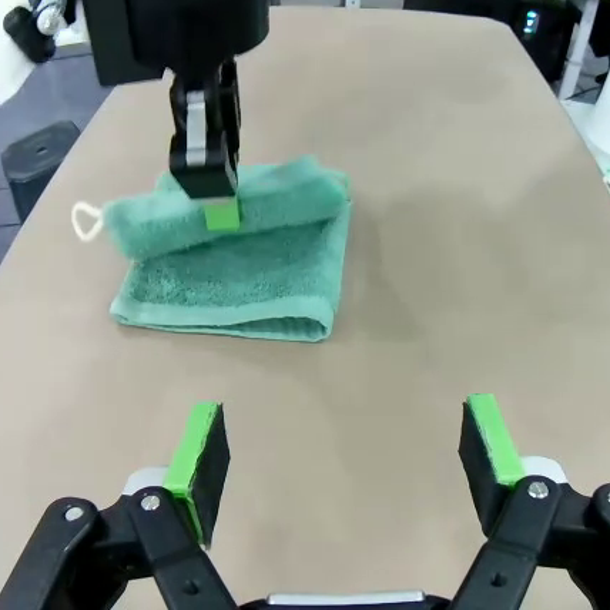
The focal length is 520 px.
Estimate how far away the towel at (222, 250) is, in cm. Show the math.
True size ≈ 17.0 cm
Edge pixels: (121, 250), (344, 250)
Size in the image = 344 − 121 = 223 px
Depth = focal length × true size ÷ size in the image = 520 × 17.0 ÷ 223 = 39.6 cm
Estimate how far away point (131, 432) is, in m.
0.310
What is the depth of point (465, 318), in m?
0.382
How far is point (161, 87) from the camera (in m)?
0.621
